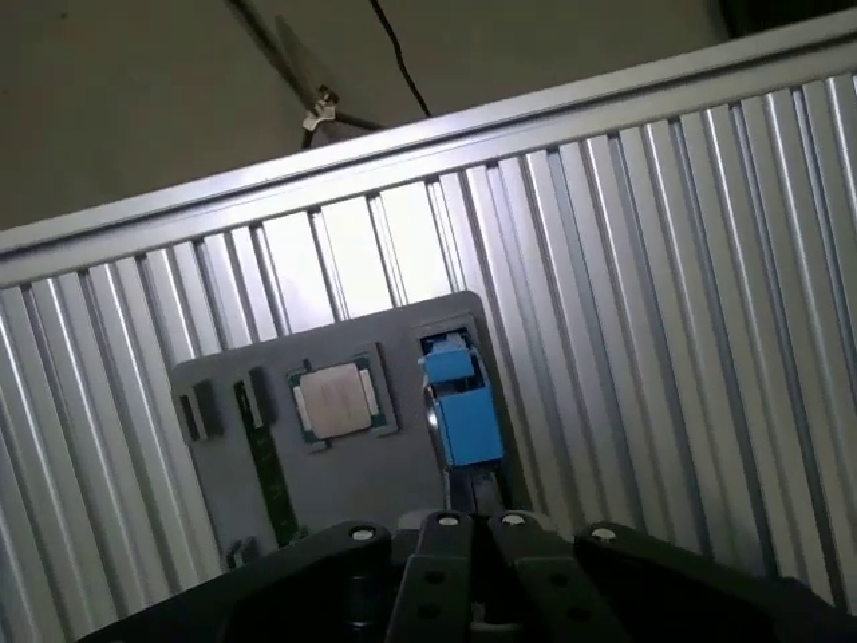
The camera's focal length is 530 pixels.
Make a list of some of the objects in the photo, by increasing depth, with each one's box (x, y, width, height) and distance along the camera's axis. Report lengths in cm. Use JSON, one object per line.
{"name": "blue plastic connector", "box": [420, 331, 83, 137], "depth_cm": 18.1}
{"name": "green RAM module", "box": [234, 383, 65, 164], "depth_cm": 32.4}

